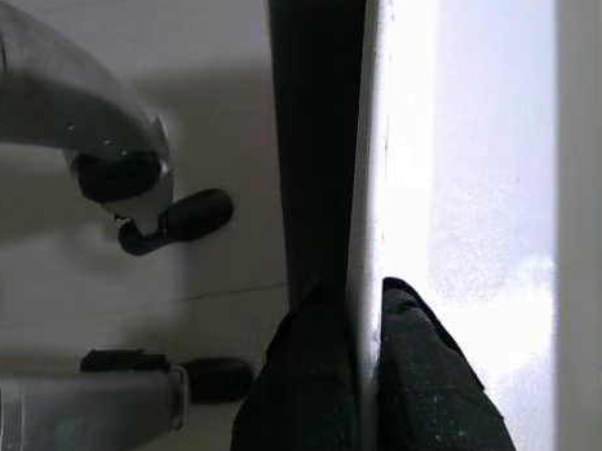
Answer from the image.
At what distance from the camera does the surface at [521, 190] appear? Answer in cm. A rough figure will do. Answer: approx. 14 cm
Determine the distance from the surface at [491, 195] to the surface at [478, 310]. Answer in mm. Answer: approx. 30 mm
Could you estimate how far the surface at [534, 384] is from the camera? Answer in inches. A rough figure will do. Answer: approx. 5 in
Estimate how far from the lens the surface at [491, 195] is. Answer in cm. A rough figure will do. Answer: approx. 14 cm
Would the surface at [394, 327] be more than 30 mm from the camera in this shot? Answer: yes
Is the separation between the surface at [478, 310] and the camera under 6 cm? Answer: no
